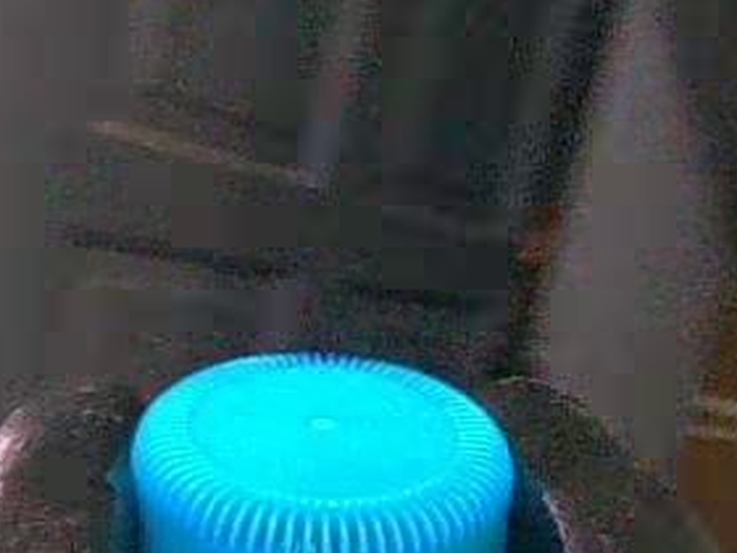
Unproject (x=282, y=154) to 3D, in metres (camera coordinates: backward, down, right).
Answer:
(-0.873, -0.098, -0.071)

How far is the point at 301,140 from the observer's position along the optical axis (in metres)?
0.885

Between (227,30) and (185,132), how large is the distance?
3.28 inches

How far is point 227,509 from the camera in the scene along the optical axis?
7.2 cm

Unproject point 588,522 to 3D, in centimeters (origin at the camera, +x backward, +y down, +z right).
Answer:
(-7.2, 1.6, 1.4)

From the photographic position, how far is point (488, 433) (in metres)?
0.083

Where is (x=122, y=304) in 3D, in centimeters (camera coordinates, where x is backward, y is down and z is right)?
(-78.3, 2.0, -18.4)

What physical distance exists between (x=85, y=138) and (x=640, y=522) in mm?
696

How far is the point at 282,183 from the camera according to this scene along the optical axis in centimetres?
88.0

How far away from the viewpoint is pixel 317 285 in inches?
36.76

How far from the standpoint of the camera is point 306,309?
931 mm

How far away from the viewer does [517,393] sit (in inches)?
3.50

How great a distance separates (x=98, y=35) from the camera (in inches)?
28.23

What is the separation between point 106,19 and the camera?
72.0cm
